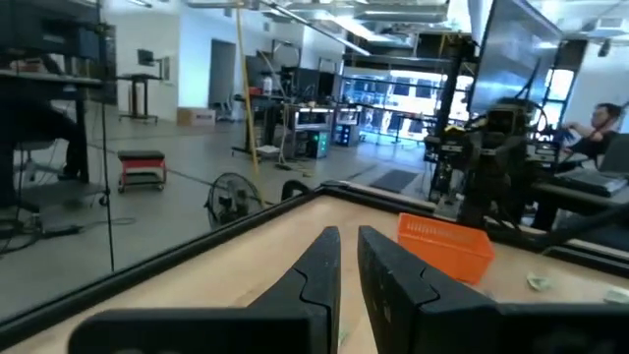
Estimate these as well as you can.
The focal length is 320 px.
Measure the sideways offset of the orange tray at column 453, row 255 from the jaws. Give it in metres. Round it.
Should be 0.20m right.

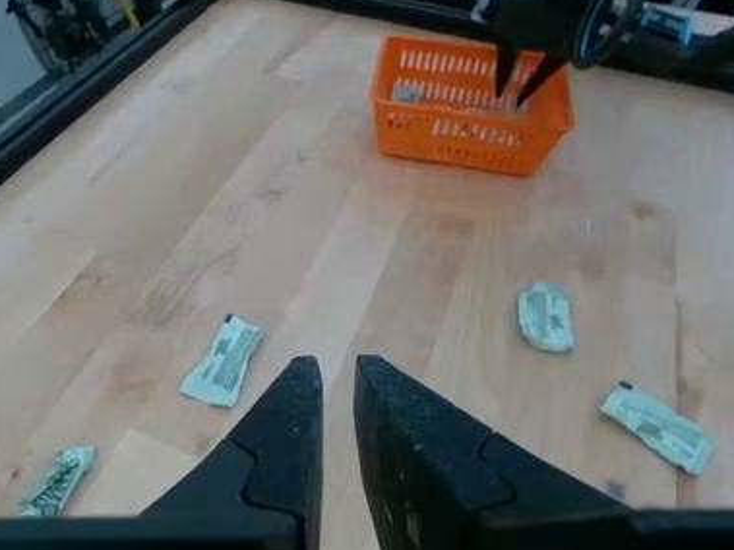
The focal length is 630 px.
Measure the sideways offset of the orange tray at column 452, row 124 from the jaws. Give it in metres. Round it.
Should be 0.12m right.

